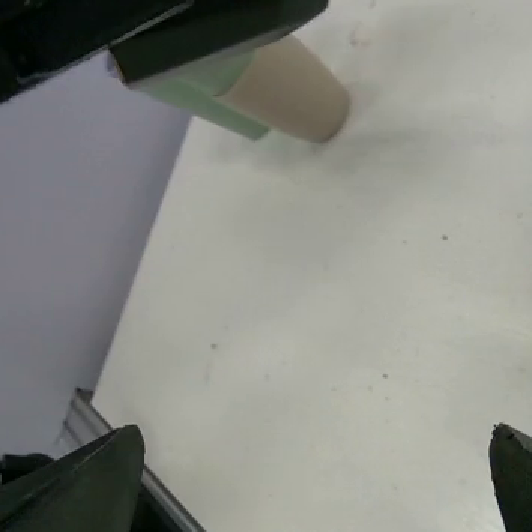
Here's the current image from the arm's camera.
My fingers vs the beige tumbler: how far apart, left to right? In mm, please.
Left 24 mm

how far do I still have to push forward to be even with the beige tumbler
In mm, please.
377 mm

